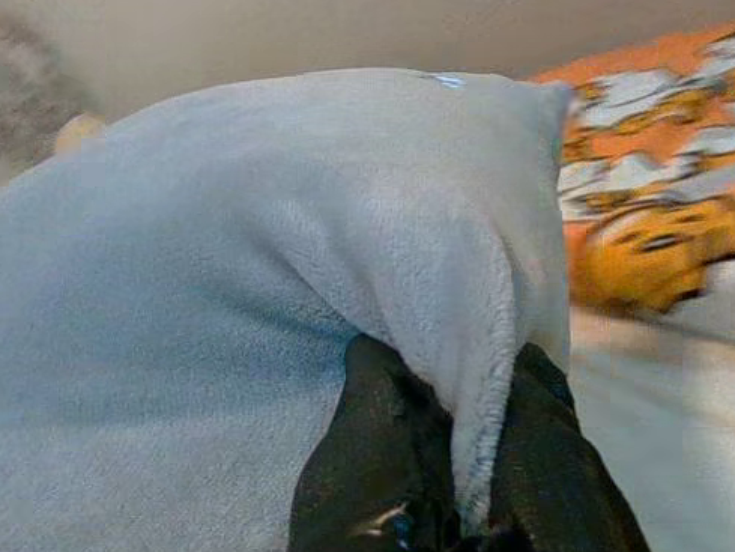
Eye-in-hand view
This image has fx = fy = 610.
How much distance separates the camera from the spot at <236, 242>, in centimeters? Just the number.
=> 10.7
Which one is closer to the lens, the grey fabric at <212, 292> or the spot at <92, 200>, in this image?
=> grey fabric at <212, 292>
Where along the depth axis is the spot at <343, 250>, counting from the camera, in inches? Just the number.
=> 3.7
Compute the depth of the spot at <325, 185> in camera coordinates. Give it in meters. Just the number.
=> 0.102
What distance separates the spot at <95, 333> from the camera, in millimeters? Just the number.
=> 115
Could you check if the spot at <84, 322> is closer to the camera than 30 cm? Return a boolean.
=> true
